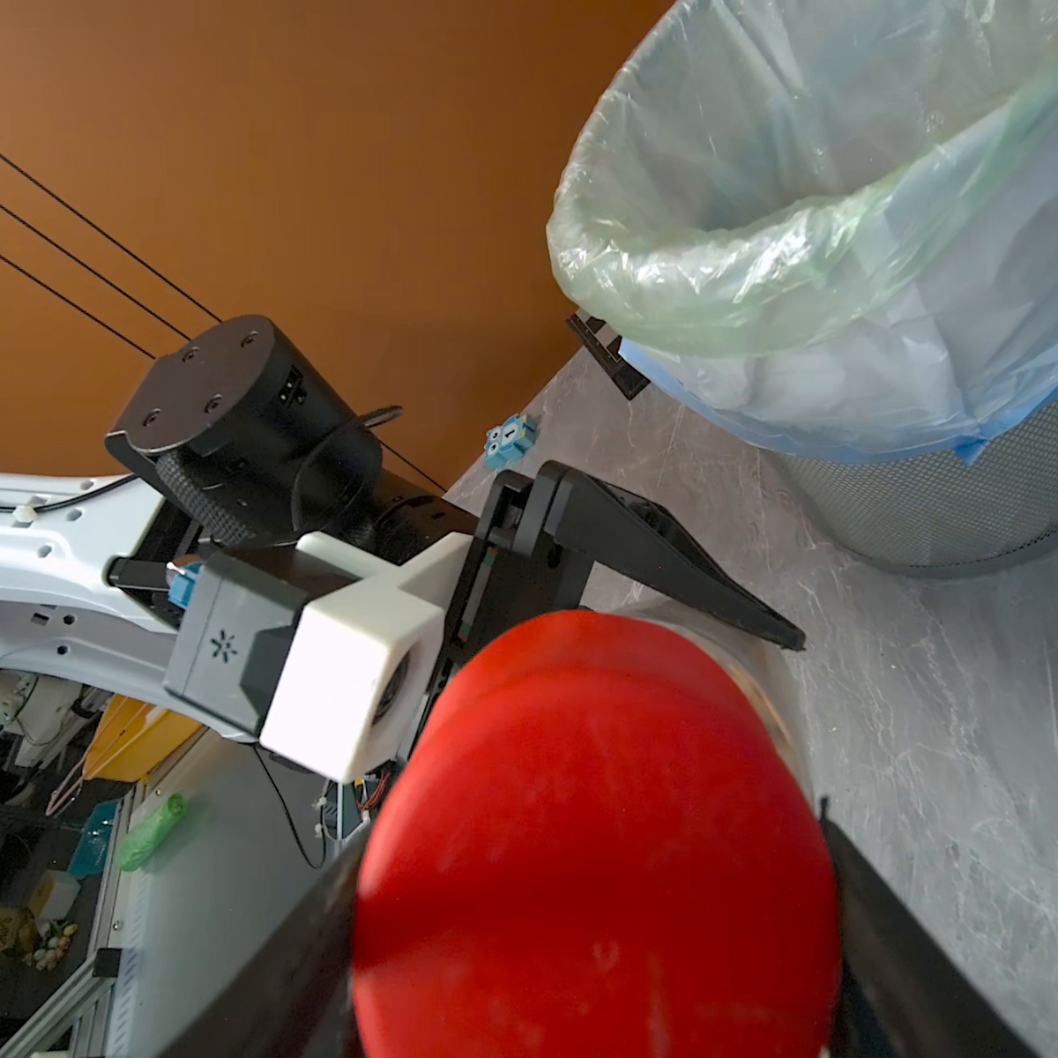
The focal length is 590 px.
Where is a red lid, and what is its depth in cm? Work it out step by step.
Pixel: (595, 883)
Edge pixels: (373, 834), (821, 834)
Size in pixels = 821 - 373 = 448 px
Actual size ≈ 5.5 cm
Depth = focal length × actual size / size in pixels = 590 × 5.5 / 448 = 7.2 cm
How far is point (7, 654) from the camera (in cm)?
36.5
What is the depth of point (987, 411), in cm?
23.3
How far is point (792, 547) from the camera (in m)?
0.46
